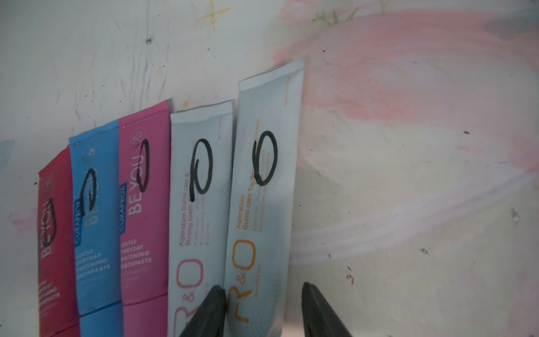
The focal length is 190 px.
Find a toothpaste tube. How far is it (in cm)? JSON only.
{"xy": [270, 93], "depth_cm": 12.6}
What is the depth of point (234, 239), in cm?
10.8
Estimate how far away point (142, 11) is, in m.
0.165
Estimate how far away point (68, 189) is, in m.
0.140
